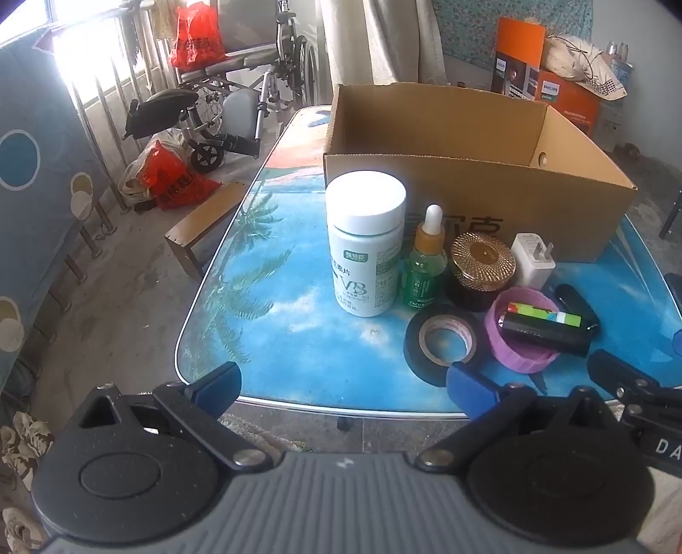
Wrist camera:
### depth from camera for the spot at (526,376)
21.5 cm

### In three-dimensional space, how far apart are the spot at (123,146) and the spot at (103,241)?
46.4 cm

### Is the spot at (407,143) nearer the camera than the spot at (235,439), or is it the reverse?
the spot at (235,439)

